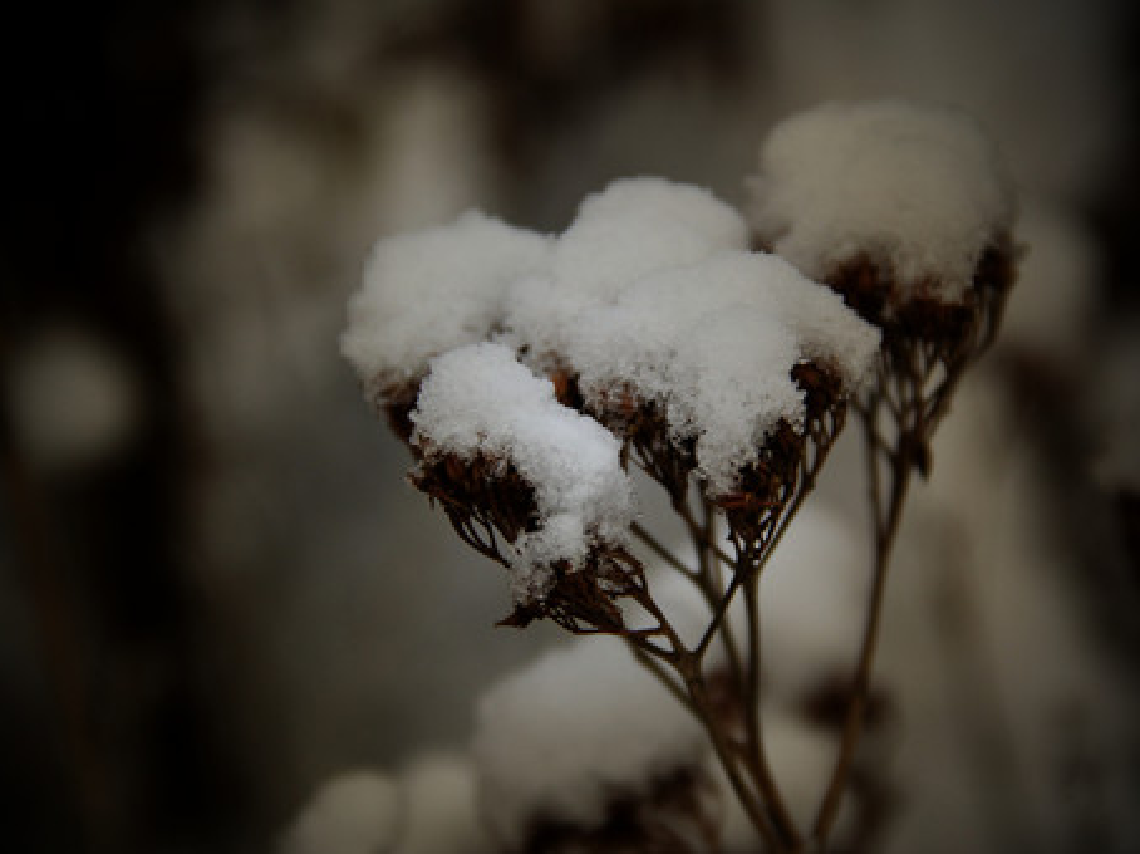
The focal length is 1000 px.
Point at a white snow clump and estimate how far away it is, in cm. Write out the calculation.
Position in the image: (603, 335)
Edge pixels: (347, 335), (875, 340)
Size in the image = sqrt((875 - 347)**2 + (340 - 335)**2) = 528 px
Actual size ~ 6.0 cm
Depth = focal length * actual size / size in the image = 1000 * 6.0 / 528 = 11.4 cm
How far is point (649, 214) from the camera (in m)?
0.127
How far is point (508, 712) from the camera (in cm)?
16.2
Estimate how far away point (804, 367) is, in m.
0.107
